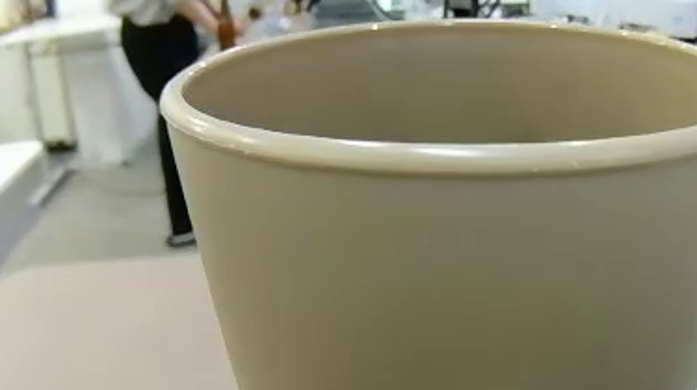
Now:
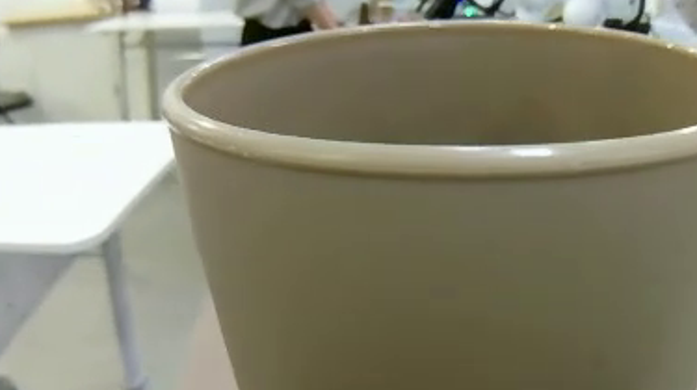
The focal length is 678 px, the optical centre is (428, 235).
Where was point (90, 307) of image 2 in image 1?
[6, 320]
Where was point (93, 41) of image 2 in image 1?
[1, 54]
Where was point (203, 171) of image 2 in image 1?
on the gripper
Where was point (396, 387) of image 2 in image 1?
on the gripper
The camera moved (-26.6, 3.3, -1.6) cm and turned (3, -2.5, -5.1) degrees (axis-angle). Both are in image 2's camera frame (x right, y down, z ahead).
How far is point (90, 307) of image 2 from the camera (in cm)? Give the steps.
Same point in image 1: (6, 320)
Lens distortion: too large to triangulate
Depth by eye ~ 217.2 cm
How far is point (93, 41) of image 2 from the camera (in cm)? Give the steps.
Same point in image 1: (1, 54)
Lens distortion: too large to triangulate
Depth by eye ~ 338.2 cm
